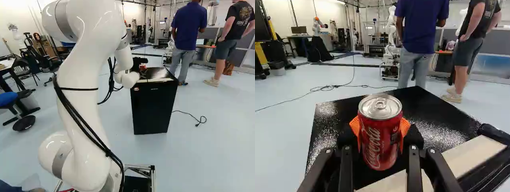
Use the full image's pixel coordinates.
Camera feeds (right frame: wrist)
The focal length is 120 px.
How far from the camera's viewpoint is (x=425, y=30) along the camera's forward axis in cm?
134.4

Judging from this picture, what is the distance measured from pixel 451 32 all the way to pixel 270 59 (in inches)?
201.80

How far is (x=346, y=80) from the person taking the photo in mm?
2992

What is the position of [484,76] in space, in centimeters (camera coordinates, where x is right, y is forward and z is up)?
(256.6, 293.2, 48.0)

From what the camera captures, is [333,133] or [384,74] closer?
[333,133]

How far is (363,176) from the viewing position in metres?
0.217

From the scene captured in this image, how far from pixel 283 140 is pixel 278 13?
6.327m

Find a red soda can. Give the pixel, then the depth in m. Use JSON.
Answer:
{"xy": [381, 146], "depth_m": 0.149}

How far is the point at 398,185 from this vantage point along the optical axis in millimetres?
195

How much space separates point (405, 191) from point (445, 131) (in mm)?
194

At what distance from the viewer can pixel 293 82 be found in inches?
111.75

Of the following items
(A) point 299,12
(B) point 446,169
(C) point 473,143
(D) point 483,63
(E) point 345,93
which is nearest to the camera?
(B) point 446,169

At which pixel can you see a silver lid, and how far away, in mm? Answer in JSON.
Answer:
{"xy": [380, 107], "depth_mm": 143}

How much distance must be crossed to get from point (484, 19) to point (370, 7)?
278.94 inches

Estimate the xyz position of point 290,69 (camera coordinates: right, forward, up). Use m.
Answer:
(-3.057, 3.827, 0.857)

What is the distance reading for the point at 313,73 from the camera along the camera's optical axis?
3.500m

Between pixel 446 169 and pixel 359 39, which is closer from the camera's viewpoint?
pixel 446 169

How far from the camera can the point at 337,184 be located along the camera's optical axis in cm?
20.6

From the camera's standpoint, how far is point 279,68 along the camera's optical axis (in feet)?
10.364
